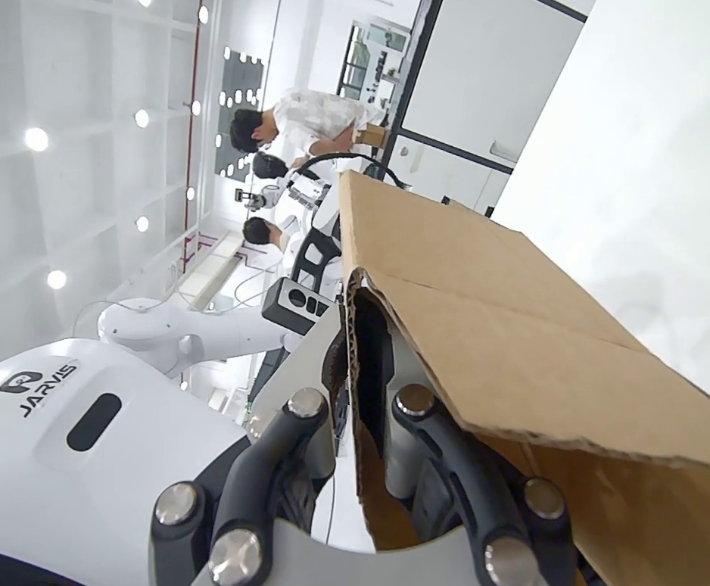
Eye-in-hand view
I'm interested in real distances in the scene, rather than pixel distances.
distance between the spot at (68, 38) and the spot at (193, 469) - 5489 millimetres
the spot at (582, 153) z distance from camera - 477 millimetres
depth at the spot at (307, 71) - 6086 millimetres
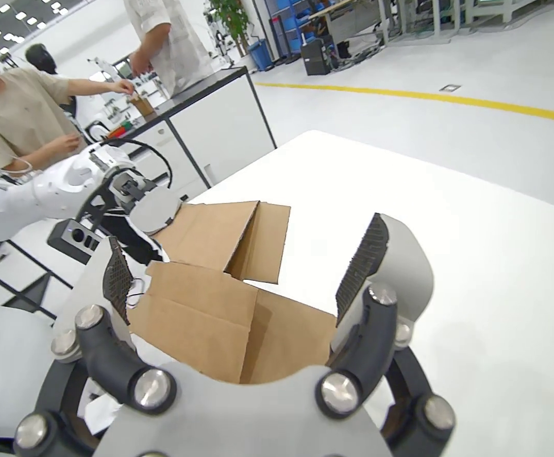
distance between the spot at (95, 268) and the spot at (456, 382) - 343 millimetres
the spot at (409, 318) z distance from camera - 89 millimetres
depth at the spot at (298, 163) - 710 millimetres
